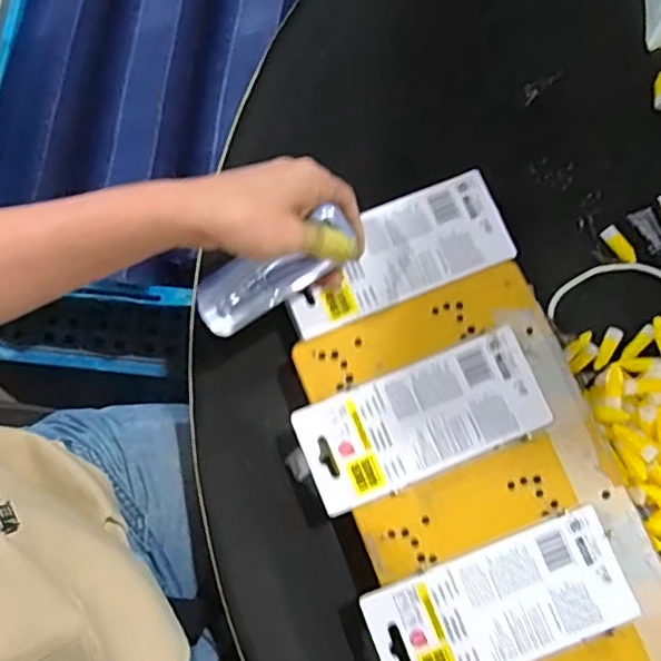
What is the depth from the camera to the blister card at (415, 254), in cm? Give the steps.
Edges: (288, 305), (502, 220)
Physical size across the view ≈ 16.1 cm
Size in the image = √((502 − 288)² + (305 − 220)²) = 230 px
Focal length ≈ 620 px
Depth = focal length × physical size ÷ size in the image = 620 × 16.1 ÷ 230 = 43.4 cm
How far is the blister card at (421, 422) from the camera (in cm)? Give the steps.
Edges: (306, 468), (534, 372)
Physical size across the view ≈ 16.2 cm
Size in the image = √((534 − 306)² + (468 − 372)²) = 247 px
Depth = focal length × physical size ÷ size in the image = 620 × 16.2 ÷ 247 = 40.7 cm
